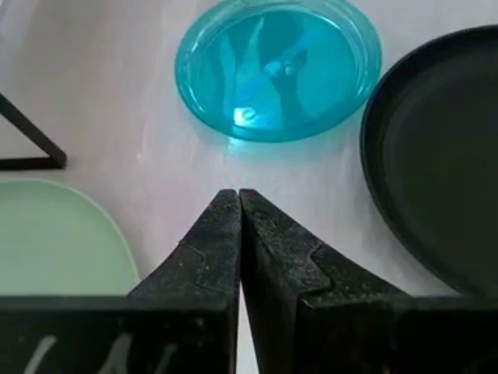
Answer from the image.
Should a centred tool travel away from or towards the left side of the frame to grab the pale green plate at (20, 240)?
towards
If you guide a person sharing the camera's view toward the black plate at (489, 122) by clock directions, with 12 straight ahead, is it closer to 3 o'clock or 9 o'clock?
3 o'clock
